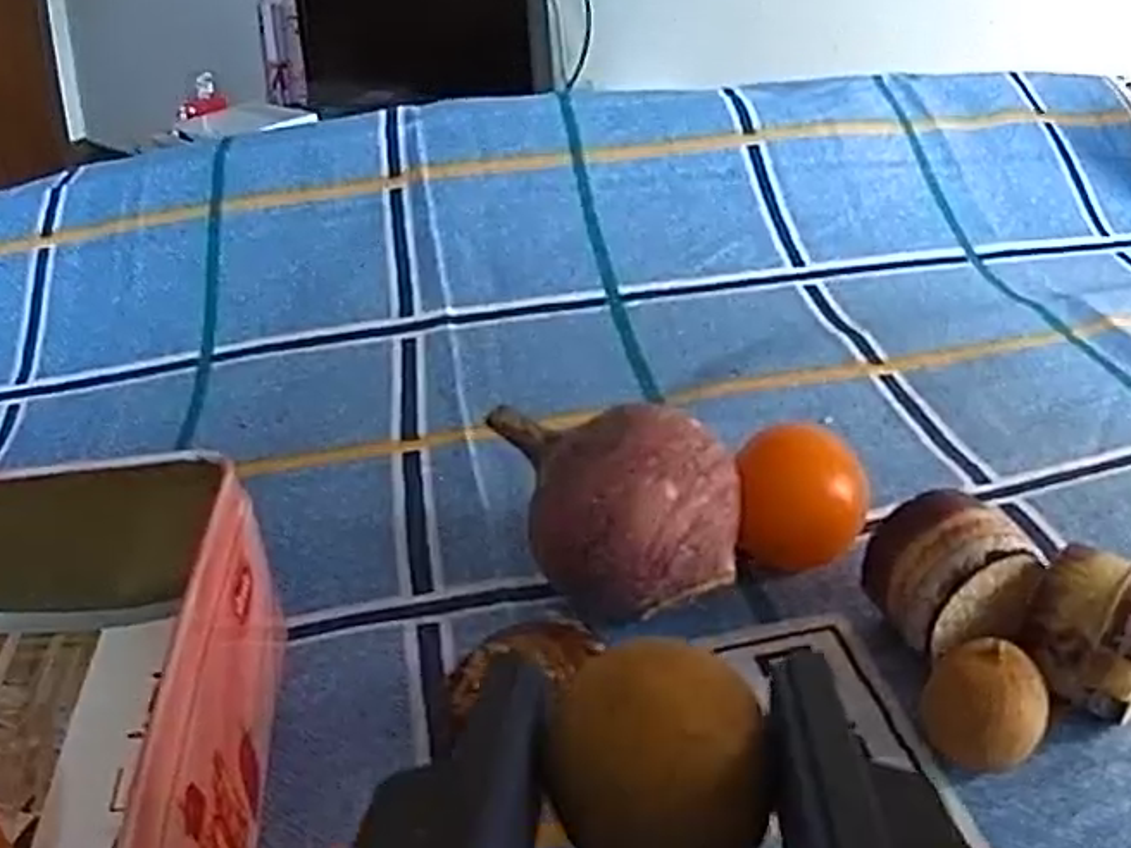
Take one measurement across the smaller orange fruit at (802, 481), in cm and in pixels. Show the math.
True size ≈ 3.6 cm
Edge pixels: (801, 422), (804, 569)
Size in pixels = sqrt((804 - 801)^2 + (569 - 422)^2) = 147 px
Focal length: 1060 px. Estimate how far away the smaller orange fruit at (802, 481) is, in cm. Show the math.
Depth = focal length * true size / size in pixels = 1060 * 3.6 / 147 = 26.0 cm
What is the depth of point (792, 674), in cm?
11.2
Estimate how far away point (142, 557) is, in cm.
23.7
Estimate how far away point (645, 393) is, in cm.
33.7
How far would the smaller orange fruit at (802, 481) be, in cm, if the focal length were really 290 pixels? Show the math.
Depth = focal length * true size / size in pixels = 290 * 3.6 / 147 = 7.1 cm
